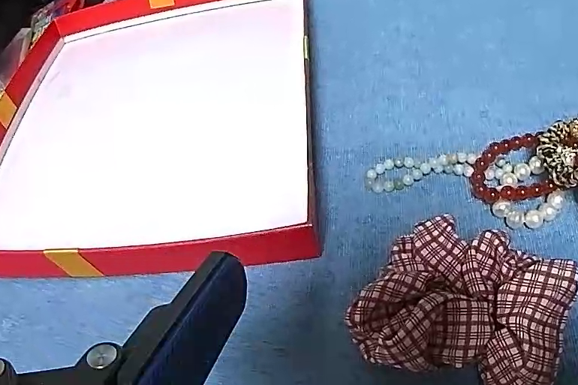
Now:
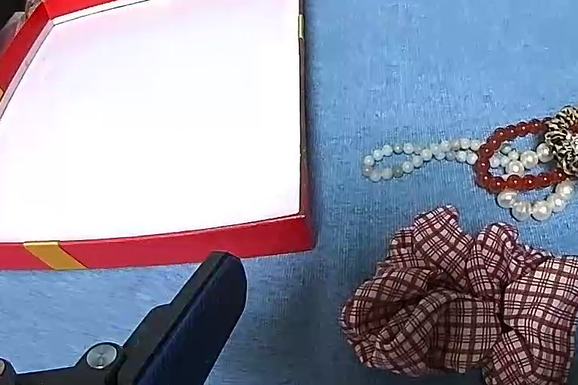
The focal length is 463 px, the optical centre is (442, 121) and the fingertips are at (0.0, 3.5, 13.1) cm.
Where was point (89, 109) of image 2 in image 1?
[103, 125]
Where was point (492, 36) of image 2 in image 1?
[488, 54]
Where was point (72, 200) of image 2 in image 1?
[88, 210]
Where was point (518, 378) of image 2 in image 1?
[510, 372]
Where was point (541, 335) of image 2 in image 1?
[531, 332]
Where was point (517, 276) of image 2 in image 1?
[509, 278]
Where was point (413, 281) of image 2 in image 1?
[413, 283]
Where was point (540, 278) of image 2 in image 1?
[530, 280]
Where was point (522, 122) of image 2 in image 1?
[516, 137]
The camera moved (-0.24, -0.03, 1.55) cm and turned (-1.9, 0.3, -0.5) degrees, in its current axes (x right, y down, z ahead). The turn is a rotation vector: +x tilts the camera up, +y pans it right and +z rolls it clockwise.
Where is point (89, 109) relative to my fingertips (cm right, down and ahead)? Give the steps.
Match in image 1: (103, 125)
Lens distortion: too large to triangulate
Depth by eye: about 24.2 cm
Right of the camera: about -23.5 cm
Down from the camera: about -0.8 cm
From the fingertips = (right, down, depth) - fingertips = (-23.5, -0.8, 24.2) - (0.0, 3.5, 13.1) = (-23.5, -4.3, 11.1) cm
Would the fingertips close on that exact spot? no
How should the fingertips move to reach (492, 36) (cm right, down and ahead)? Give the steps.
Match in image 1: (488, 54)
Lens distortion: small
Without the rotation = (488, 54) rotated by (1.9, -0.3, 0.5) degrees = (486, 39)
Parallax in x = 486 - 492 = -6 px, too small to triangulate
Depth by eye: about 31.9 cm
Right of the camera: about 3.5 cm
Down from the camera: about -6.0 cm
From the fingertips = (right, down, depth) - fingertips = (3.5, -6.0, 31.9) - (0.0, 3.5, 13.1) = (3.5, -9.5, 18.8) cm
Would the fingertips close on that exact spot? no
